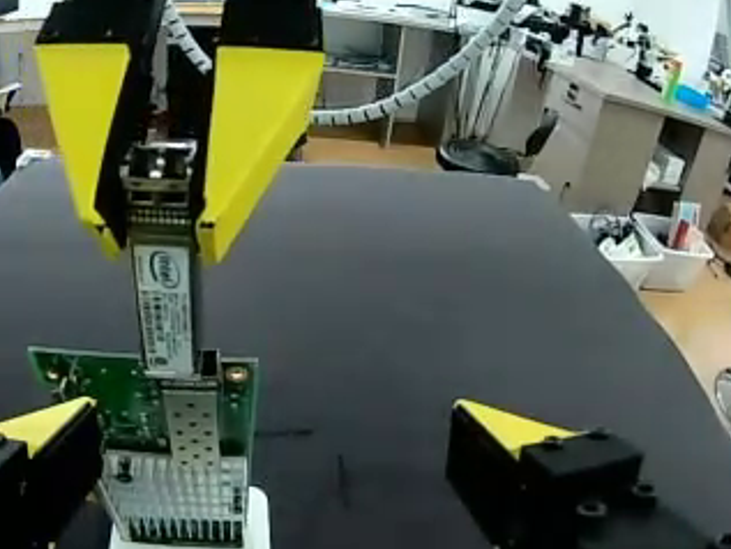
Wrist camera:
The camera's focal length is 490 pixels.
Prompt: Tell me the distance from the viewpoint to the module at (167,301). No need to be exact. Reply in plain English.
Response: Relative to the camera, the module at (167,301) sits at a depth of 0.10 meters.

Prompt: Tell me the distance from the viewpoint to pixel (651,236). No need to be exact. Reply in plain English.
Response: Relative to the camera, pixel (651,236) sits at a depth of 1.82 meters.

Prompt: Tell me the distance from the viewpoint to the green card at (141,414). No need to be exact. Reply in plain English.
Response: Relative to the camera, the green card at (141,414) sits at a depth of 0.13 meters.

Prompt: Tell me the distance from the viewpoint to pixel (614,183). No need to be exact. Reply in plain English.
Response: Relative to the camera, pixel (614,183) sits at a depth of 1.82 meters.

